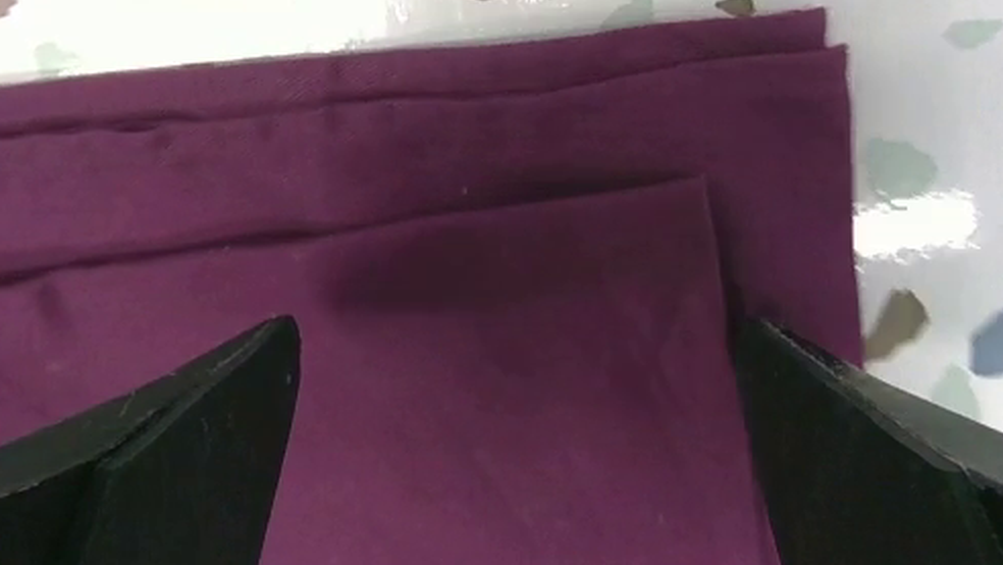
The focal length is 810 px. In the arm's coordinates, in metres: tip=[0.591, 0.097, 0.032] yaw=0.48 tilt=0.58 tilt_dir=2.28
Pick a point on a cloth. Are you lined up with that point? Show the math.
Cloth: at (467, 247)
Spot straight below the gripper: (524, 311)
Offset right in the image ≈ -0.011 m
Offset up in the image ≈ 0.014 m
Image right, in the arm's axes = (cos(yaw), sin(yaw)) = (cos(0.48), sin(0.48)) = (0.887, 0.462)
Image up, in the arm's axes = (-sin(yaw), cos(yaw)) = (-0.462, 0.887)
Move = offset right * image right + offset up * image up = -0.011 * (0.887, 0.462) + 0.014 * (-0.462, 0.887) = (-0.016, 0.007) m
Target = tip + move = (0.591, 0.097) + (-0.016, 0.007) = (0.575, 0.104) m
Distance to move = sqrt((-0.016)^2 + 0.007^2) = 0.017 m
Lined up (within 0.02 m)? 0.017 < 0.02, so yes
